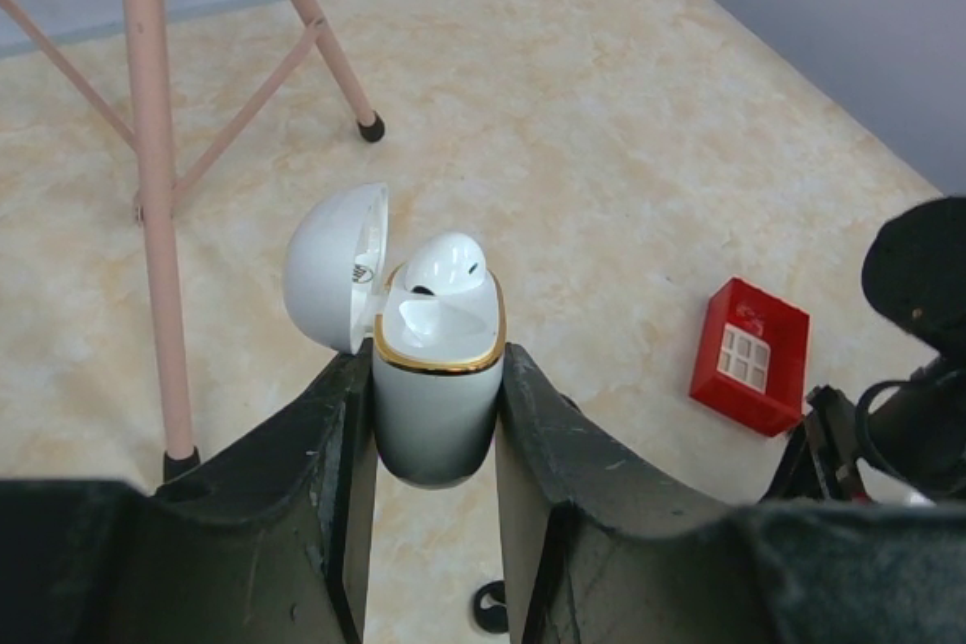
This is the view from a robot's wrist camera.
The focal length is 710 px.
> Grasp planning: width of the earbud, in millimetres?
14
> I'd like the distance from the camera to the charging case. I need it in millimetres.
112
